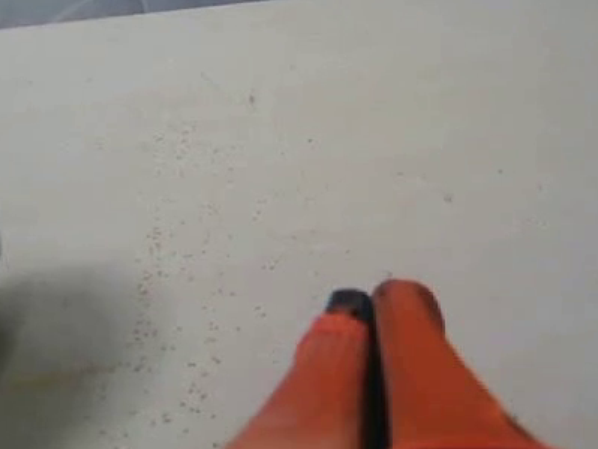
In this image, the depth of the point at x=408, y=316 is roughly 11 centimeters.
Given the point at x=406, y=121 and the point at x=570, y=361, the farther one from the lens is the point at x=406, y=121.
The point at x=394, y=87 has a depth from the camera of 51 centimeters.
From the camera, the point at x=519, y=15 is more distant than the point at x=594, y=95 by 10 centimeters.
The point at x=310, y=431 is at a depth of 8 centimeters.
